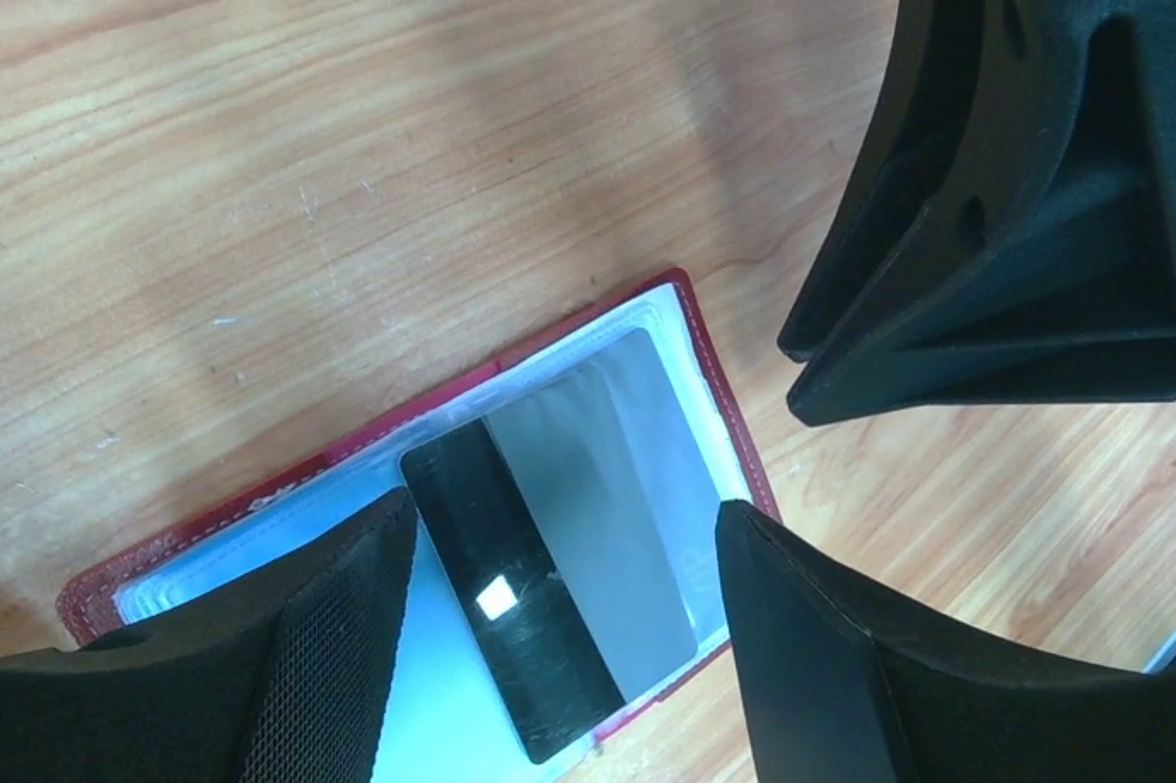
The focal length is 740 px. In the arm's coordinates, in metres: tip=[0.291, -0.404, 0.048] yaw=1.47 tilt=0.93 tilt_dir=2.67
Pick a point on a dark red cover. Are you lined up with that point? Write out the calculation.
Dark red cover: pixel (87, 596)
Going straight down, the gripper lands at: (520, 492)
Offset right in the image ≈ -0.089 m
Offset up in the image ≈ -0.018 m
Image right, in the arm's axes = (cos(yaw), sin(yaw)) = (cos(1.47), sin(1.47)) = (0.101, 0.995)
Image up, in the arm's axes = (-sin(yaw), cos(yaw)) = (-0.995, 0.101)
Move = offset right × image right + offset up × image up = -0.089 × (0.101, 0.995) + (-0.018) × (-0.995, 0.101) = (0.009, -0.090) m
New position = tip + move = (0.291, -0.404) + (0.009, -0.090) = (0.300, -0.494) m
Length of the move = √(0.009² + (-0.090)²) = 0.090 m
Lined up (within 0.02 m)? 0.090 ≥ 0.02, so no
